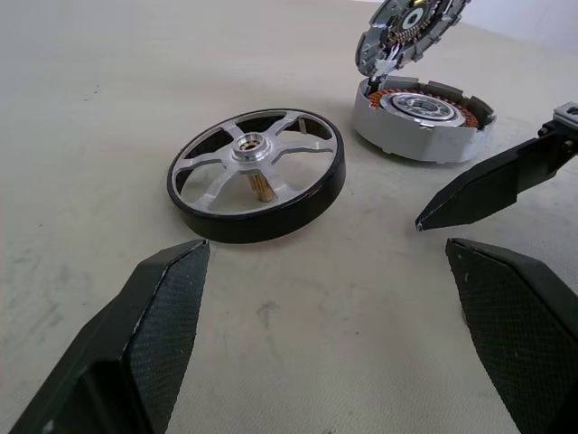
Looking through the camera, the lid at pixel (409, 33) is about 223 millimetres away.
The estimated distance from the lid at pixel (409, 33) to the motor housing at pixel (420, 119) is 57 millimetres.
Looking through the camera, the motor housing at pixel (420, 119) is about 216 millimetres away.
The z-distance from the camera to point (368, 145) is 246 millimetres.
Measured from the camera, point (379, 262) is 161 millimetres away.
